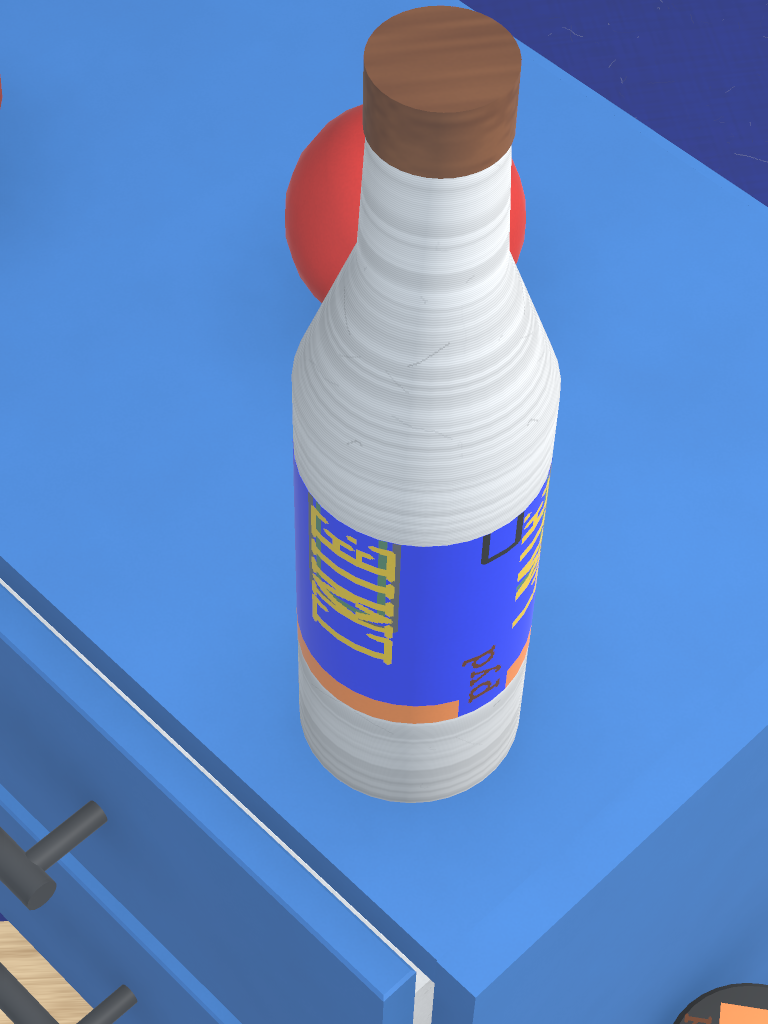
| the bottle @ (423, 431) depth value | 0.471 meters |
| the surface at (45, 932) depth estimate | 0.808 meters |
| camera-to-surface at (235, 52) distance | 0.764 meters |
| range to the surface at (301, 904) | 0.588 meters |
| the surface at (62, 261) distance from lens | 0.704 meters |
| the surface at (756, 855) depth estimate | 0.691 meters |
